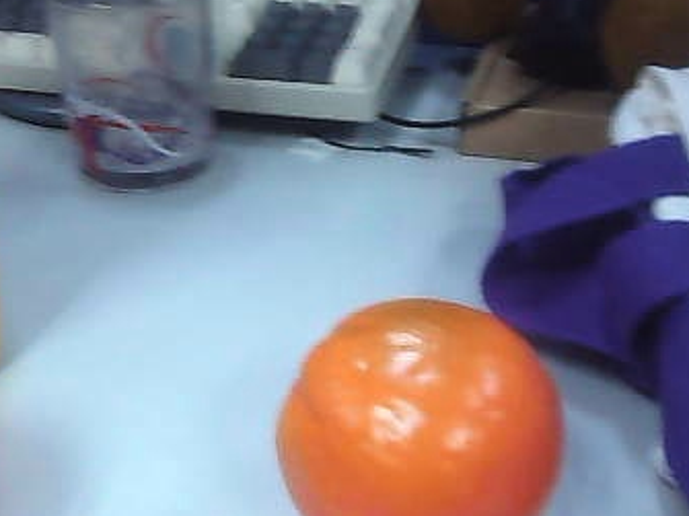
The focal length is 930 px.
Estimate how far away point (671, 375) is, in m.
0.28
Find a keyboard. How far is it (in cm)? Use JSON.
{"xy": [313, 35], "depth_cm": 51.2}
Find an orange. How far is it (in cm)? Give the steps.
Location: (418, 440)
Edge pixels: (298, 377), (546, 501)
Apparent span = √((546 − 298)² + (501 − 377)²) = 277 px
True span ≈ 7.0 cm
Distance = focal length × true span ÷ apparent span = 930 × 7.0 ÷ 277 = 23.5 cm
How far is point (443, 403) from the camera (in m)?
0.23
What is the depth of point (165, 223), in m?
0.45
